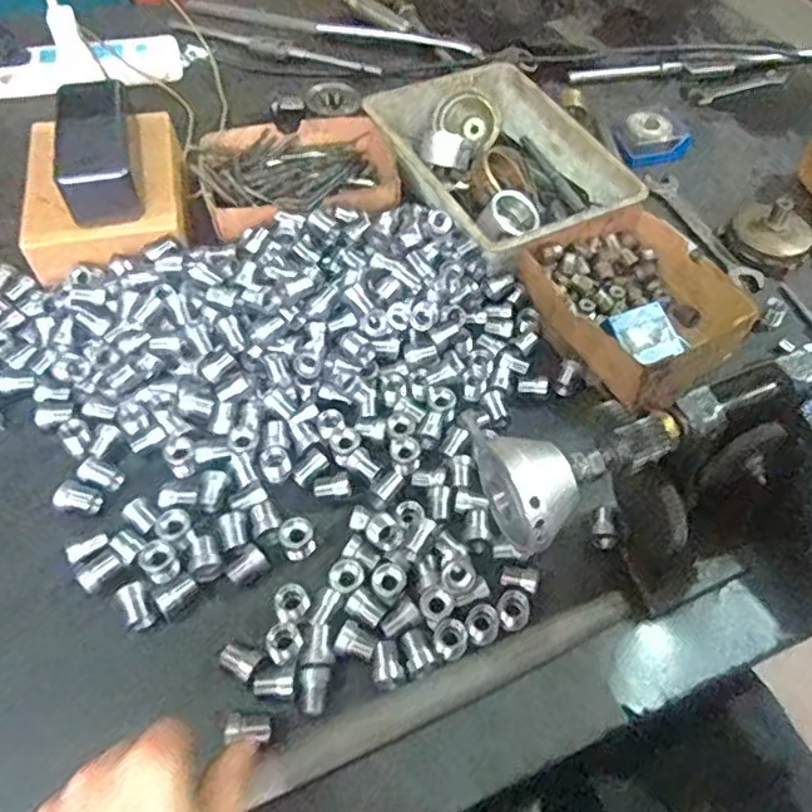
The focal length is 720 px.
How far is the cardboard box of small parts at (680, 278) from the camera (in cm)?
60.6
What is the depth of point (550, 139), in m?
0.65
